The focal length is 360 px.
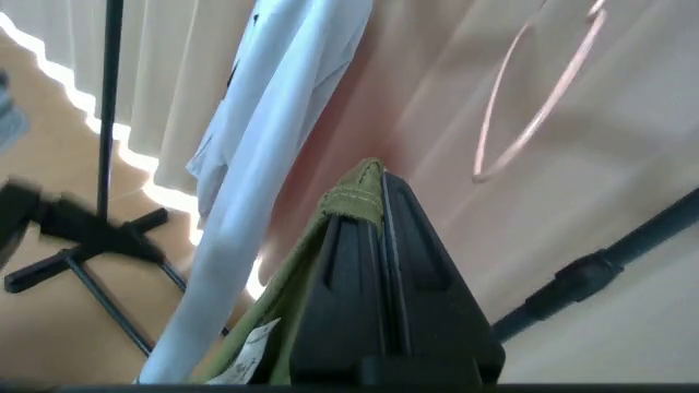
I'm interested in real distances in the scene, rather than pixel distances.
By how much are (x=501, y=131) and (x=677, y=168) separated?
0.22 m

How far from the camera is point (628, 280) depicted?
55.1 cm

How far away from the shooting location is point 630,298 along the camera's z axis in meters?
0.56

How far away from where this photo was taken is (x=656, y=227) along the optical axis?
11.06 inches

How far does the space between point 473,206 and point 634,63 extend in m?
0.29

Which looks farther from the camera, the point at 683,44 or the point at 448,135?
the point at 448,135

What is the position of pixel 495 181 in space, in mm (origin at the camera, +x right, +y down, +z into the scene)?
(240, -29, 576)

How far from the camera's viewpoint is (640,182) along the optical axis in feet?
1.60

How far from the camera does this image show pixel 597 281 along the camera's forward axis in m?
0.32

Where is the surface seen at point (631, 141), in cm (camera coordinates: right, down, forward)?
(38.3, -7.9, 47.2)

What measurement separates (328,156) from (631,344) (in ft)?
2.06

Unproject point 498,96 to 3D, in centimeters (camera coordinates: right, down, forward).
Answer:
(22.1, -15.2, 51.9)

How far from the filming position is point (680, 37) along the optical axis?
1.345 feet

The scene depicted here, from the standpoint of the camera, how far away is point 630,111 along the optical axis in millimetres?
460

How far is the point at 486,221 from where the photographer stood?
0.61 metres

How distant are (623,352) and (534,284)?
184 millimetres

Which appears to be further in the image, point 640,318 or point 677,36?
point 640,318

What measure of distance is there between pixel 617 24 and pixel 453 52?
0.644 ft

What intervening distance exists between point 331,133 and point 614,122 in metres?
0.45

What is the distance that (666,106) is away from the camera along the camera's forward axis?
0.44 meters

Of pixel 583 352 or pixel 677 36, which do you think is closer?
pixel 677 36
